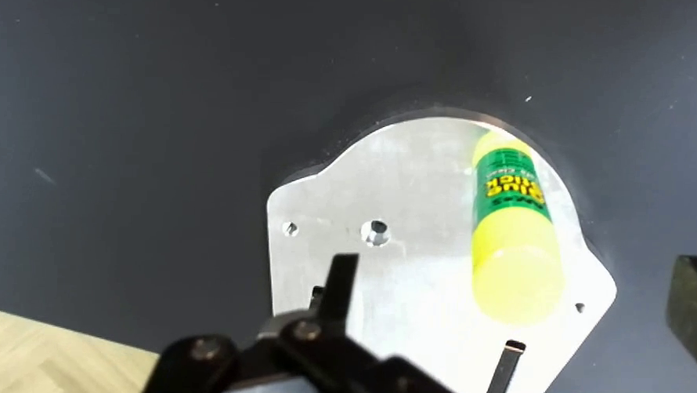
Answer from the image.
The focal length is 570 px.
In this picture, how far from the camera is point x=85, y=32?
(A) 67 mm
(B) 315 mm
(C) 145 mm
(B) 315 mm
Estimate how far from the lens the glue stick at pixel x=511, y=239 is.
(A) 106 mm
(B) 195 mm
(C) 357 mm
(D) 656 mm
(B) 195 mm
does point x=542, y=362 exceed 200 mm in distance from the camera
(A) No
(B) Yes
(B) Yes
